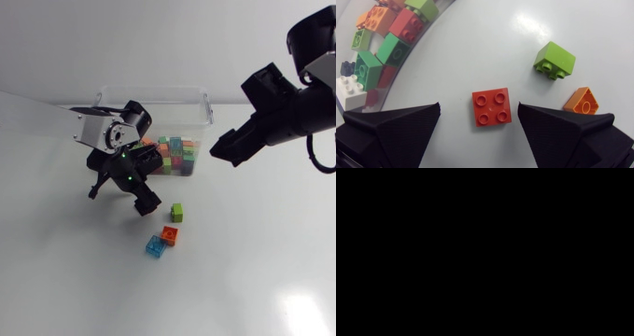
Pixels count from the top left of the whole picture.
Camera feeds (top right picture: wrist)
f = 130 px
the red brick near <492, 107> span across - 0.031 meters.
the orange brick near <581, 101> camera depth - 0.104 meters.
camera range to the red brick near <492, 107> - 0.109 meters.
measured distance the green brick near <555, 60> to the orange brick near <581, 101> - 0.060 meters.
